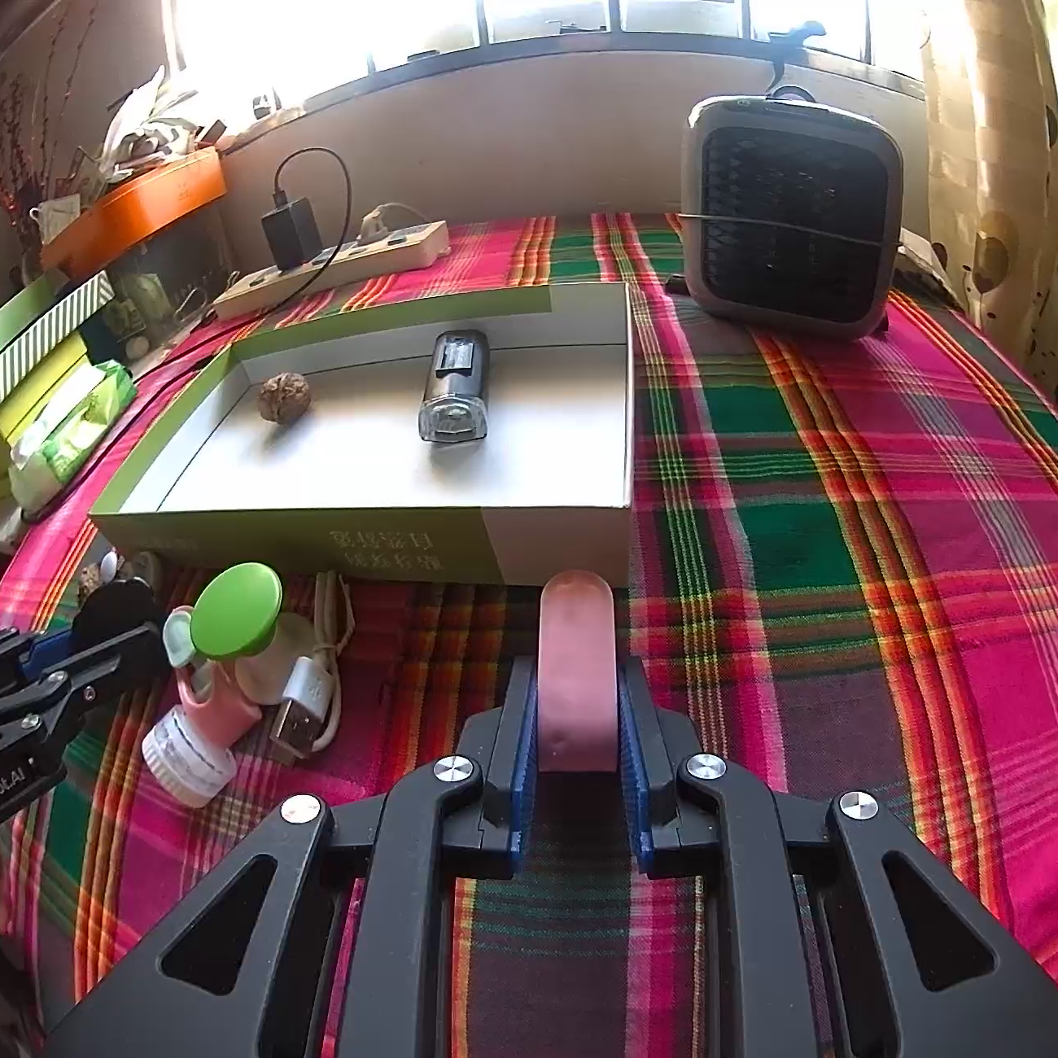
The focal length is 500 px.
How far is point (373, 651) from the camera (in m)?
0.140
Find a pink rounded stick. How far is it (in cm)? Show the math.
Location: (577, 615)
Edges: (577, 570), (577, 771)
Size in pixels = 771 − 570 = 201 px
Actual size ≈ 4.7 cm
Depth = focal length × actual size / size in pixels = 500 × 4.7 / 201 = 11.7 cm
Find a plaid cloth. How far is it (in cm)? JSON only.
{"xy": [894, 585], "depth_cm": 13.8}
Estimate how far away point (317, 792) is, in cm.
11.3
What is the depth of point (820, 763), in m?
0.107
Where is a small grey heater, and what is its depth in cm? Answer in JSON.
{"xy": [789, 215], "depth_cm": 18.6}
